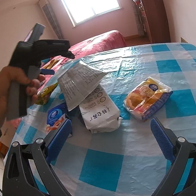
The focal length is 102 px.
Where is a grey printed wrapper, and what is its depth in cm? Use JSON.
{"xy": [79, 82], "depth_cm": 18.2}
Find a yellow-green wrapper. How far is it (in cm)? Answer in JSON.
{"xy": [45, 94], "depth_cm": 24.4}
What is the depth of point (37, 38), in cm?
14.9
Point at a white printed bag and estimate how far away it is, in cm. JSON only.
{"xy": [101, 113], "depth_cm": 14.4}
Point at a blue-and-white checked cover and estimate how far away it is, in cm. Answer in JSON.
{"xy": [185, 81], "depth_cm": 16.3}
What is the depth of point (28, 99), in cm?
13.6
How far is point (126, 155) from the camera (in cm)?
11.3
